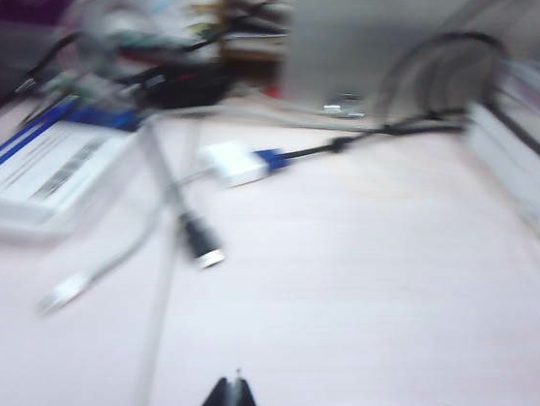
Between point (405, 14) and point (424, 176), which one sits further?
point (405, 14)

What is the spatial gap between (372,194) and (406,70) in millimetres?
214

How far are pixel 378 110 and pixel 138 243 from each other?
0.38 m

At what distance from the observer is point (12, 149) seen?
1.269 ft

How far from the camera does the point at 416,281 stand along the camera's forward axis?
1.069 feet

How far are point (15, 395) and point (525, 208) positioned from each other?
43.4 cm

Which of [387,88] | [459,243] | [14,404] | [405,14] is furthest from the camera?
[387,88]

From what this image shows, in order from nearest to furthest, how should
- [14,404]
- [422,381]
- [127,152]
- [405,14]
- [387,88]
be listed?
[14,404], [422,381], [127,152], [405,14], [387,88]

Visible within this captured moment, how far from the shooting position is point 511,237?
0.38 metres

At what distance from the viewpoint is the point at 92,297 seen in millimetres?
287

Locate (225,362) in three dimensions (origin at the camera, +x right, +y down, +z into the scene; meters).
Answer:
(-0.026, 0.093, 0.254)

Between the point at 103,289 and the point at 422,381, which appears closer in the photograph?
the point at 422,381

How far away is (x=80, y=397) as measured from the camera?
230 millimetres

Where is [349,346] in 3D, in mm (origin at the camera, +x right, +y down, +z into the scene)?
(50, 89, 271)

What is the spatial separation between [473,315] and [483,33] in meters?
0.37

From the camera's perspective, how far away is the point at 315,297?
303 millimetres

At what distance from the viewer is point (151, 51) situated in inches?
21.96

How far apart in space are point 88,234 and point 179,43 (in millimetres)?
323

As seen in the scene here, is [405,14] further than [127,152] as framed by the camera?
Yes

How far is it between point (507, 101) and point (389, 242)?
0.25 metres

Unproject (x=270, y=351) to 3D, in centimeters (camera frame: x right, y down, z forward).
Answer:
(0.0, 9.0, 26.3)

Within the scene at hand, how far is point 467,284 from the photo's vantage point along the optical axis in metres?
0.33

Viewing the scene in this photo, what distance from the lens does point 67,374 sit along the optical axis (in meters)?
0.24
